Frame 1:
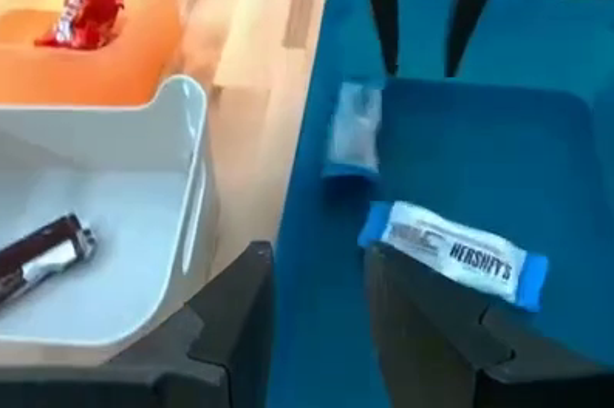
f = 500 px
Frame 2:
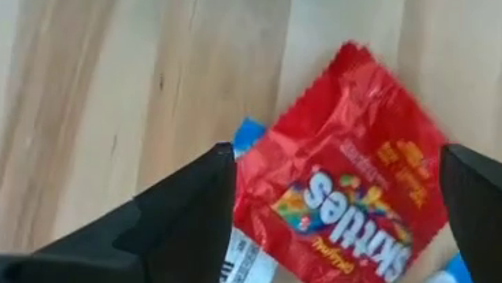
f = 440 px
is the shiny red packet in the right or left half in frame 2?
right

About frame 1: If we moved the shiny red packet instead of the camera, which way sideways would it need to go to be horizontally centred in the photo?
right

